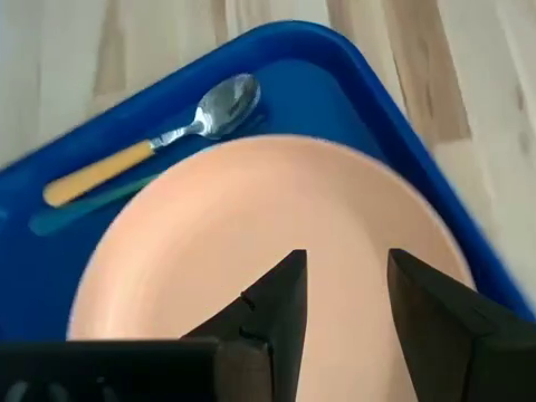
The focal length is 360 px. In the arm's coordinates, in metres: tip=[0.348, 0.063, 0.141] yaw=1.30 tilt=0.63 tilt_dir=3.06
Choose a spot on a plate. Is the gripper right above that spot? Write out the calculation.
Plate: at (255, 233)
Going straight down, the gripper lands at: (361, 283)
Offset right in the image ≈ -0.074 m
Offset up in the image ≈ 0.034 m
Image right, in the arm's axes = (cos(yaw), sin(yaw)) = (cos(1.30), sin(1.30)) = (0.267, 0.964)
Image up, in the arm's axes = (-sin(yaw), cos(yaw)) = (-0.964, 0.267)
Move = offset right · image right + offset up · image up = -0.074 · (0.267, 0.964) + 0.034 · (-0.964, 0.267) = (-0.053, -0.062) m
Target = tip + move = (0.348, 0.063) + (-0.053, -0.062) = (0.295, 0.001) m
Distance to move = √((-0.053)² + (-0.062)²) = 0.082 m
Lined up (within 0.02 m)? 0.082 ≥ 0.02, so no
